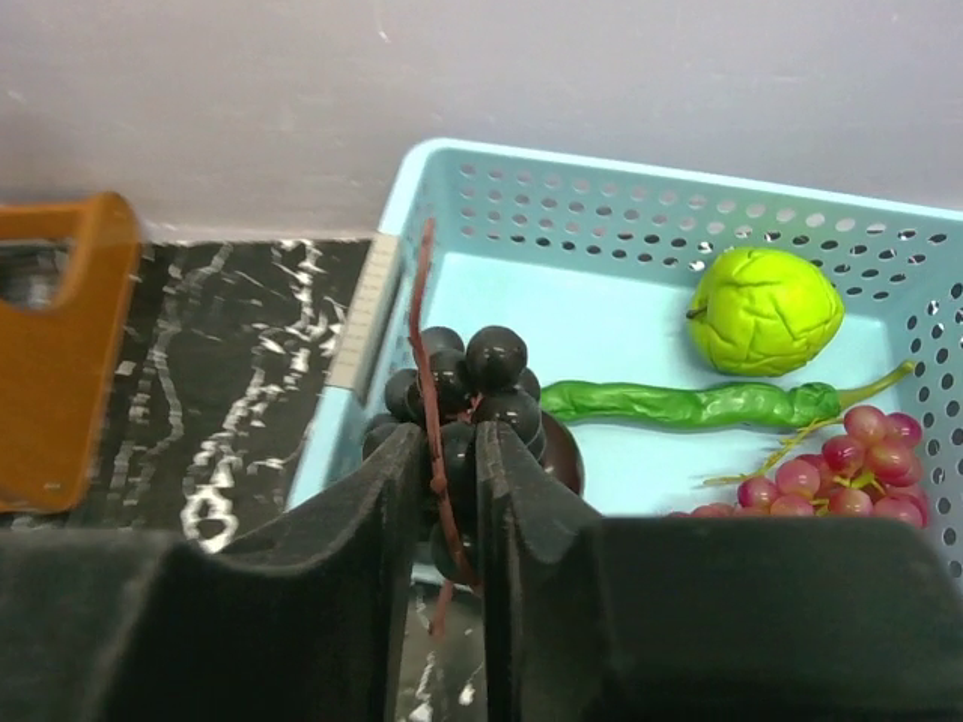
In an image editor, if I drag the bumpy lime-green ball horizontally until it overlaps the gripper, which direction, right or left, do I drag?
A: left B: right
A

Is the bumpy lime-green ball inside a full-height crop that spans from the image's left edge to the gripper?
A: yes B: no
B

